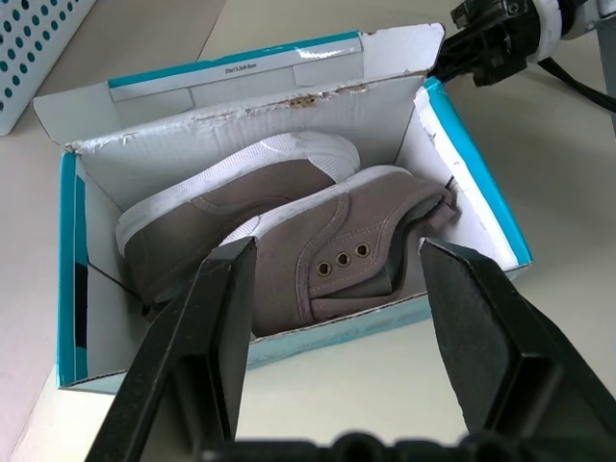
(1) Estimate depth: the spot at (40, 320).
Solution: 264 mm.
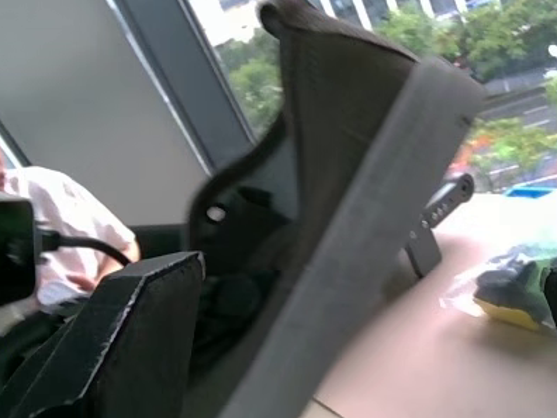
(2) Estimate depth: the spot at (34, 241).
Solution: 225 mm.
